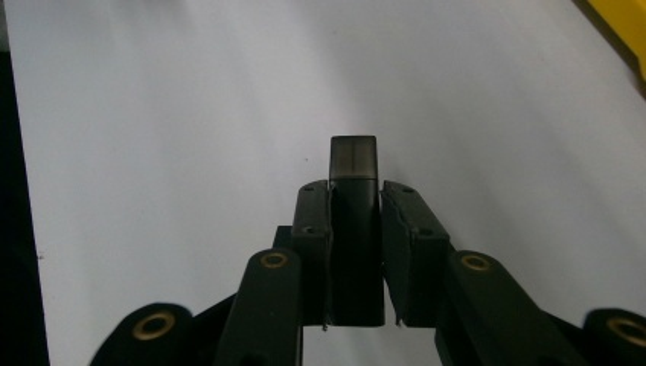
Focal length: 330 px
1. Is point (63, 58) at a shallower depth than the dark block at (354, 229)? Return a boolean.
False
